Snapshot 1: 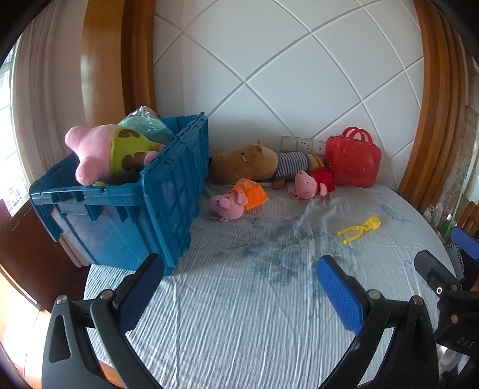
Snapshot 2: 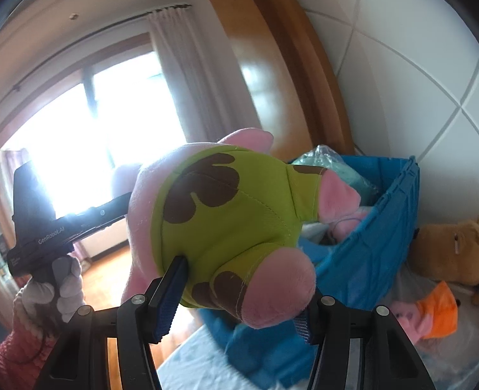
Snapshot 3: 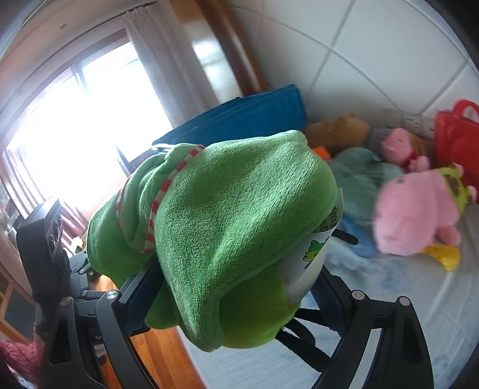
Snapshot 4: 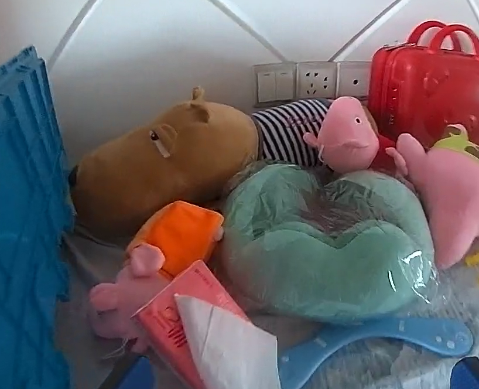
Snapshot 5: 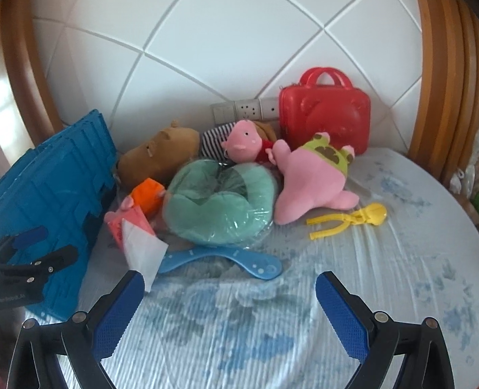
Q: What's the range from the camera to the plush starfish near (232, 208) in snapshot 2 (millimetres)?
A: Roughly 108 mm
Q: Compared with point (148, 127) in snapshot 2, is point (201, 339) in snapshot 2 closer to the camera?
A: Yes
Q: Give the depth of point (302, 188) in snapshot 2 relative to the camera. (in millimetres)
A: Roughly 121 mm
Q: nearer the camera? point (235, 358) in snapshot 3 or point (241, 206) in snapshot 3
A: Point (241, 206) in snapshot 3
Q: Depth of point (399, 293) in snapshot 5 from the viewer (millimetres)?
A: Roughly 281 mm
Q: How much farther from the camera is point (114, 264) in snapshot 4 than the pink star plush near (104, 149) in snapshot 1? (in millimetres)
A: 209 mm
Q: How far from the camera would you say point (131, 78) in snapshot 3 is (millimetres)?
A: Roughly 1282 mm
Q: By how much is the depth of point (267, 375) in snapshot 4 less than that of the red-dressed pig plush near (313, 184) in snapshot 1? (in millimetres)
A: 381 mm
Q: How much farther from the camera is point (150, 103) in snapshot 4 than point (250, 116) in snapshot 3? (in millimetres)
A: 105 mm
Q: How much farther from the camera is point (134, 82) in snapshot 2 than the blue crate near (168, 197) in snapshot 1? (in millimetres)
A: 917 mm
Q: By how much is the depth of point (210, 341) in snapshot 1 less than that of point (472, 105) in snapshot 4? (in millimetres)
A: 275 mm
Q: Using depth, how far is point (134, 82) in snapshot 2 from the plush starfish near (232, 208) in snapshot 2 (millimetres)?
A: Roughly 1666 mm
